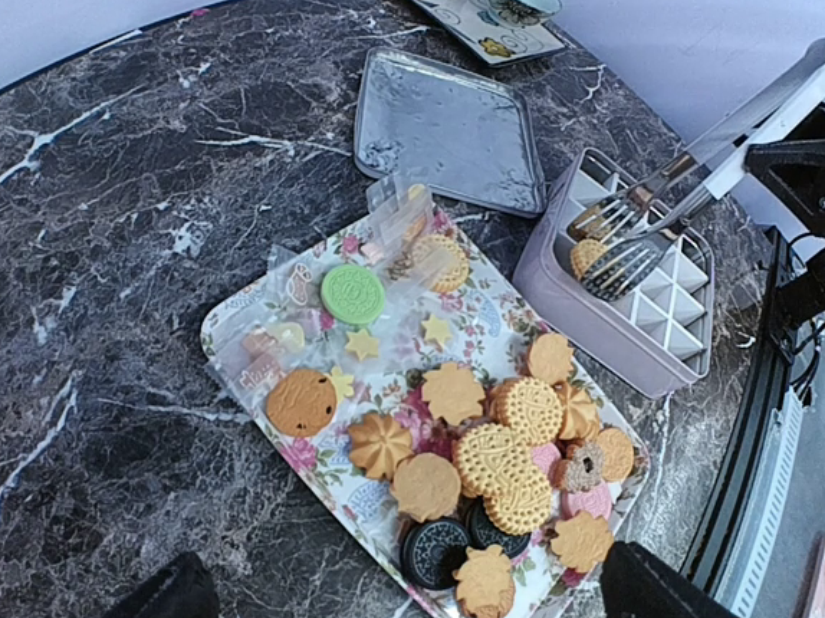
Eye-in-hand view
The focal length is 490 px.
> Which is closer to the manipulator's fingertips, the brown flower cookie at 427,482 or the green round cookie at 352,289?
the brown flower cookie
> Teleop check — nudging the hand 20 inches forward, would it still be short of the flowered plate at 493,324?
no
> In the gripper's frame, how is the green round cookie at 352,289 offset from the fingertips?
left by 1.4 inches, down by 1.1 inches, forward by 9.7 inches
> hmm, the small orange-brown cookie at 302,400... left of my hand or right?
left
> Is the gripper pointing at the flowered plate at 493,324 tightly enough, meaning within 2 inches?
no
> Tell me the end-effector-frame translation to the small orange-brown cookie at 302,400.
left by 2.4 inches, down by 2.9 inches, forward by 7.1 inches
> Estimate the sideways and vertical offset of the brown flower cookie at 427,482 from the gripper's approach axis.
right by 0.5 inches, down by 4.4 inches
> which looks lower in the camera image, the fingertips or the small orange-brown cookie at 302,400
the fingertips
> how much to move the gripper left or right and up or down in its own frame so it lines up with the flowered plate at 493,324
right by 2.6 inches, down by 2.6 inches
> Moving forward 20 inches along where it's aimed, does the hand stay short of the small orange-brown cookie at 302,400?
no
